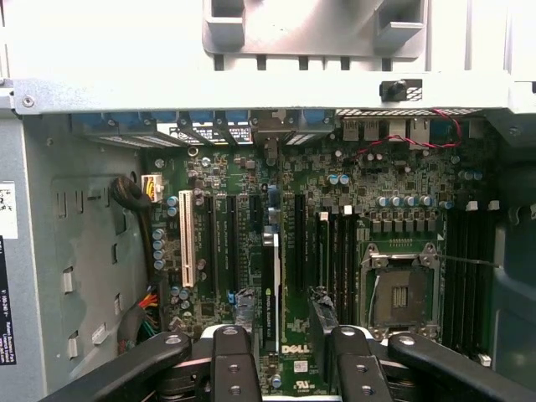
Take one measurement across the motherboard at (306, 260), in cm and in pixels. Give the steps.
Real span ≈ 26.8 cm
Opposite edges: (164, 273), (448, 248)
Span in the image = √((448 - 164)² + (273 - 248)²) = 285 px
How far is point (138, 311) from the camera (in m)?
0.255
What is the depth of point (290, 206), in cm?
30.3
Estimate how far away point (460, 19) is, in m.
0.309
